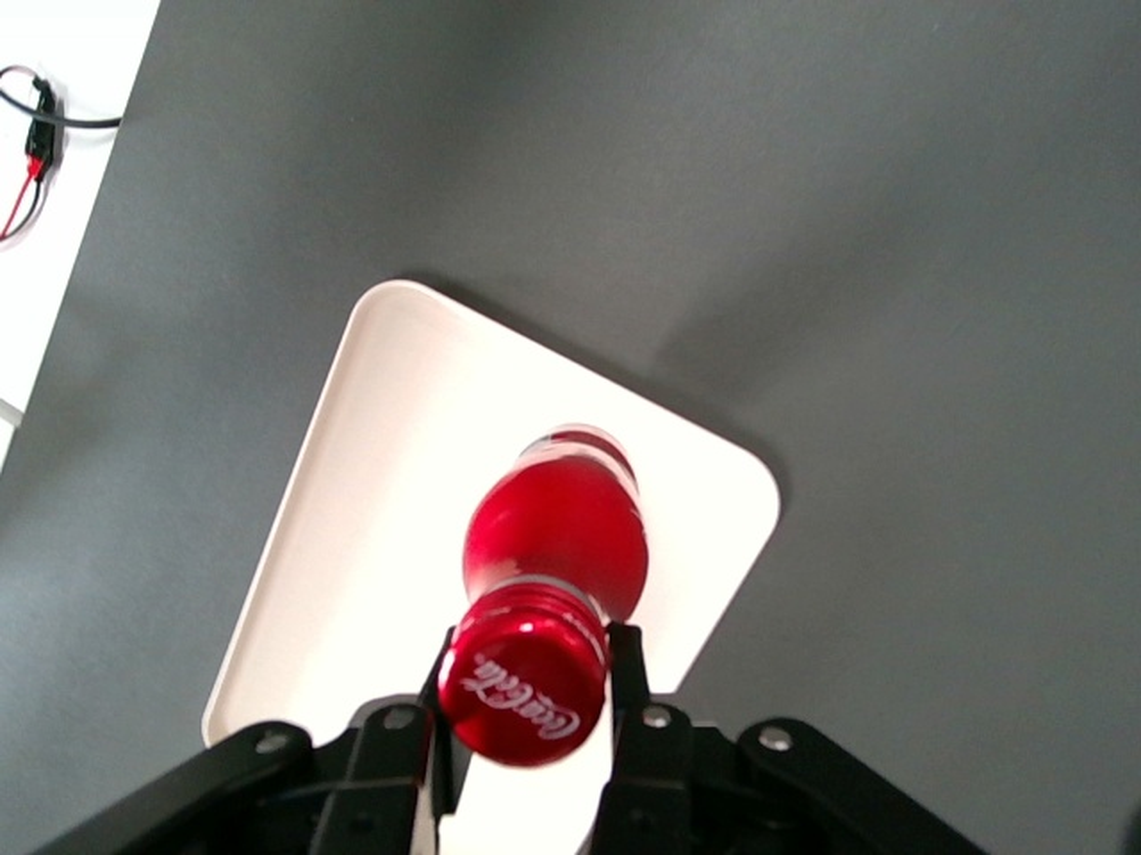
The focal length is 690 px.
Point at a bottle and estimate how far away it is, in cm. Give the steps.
Position in the image: (557, 556)
Edges: (465, 579), (631, 611)
Apparent span = sqrt((631 - 465)**2 + (611 - 579)**2) = 169 px
Real span ~ 4.2 cm
Distance from the camera = focal length * real span / apparent span = 690 * 4.2 / 169 = 17.1 cm
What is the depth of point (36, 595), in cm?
49.8
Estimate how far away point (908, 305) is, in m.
0.351
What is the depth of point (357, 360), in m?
0.411
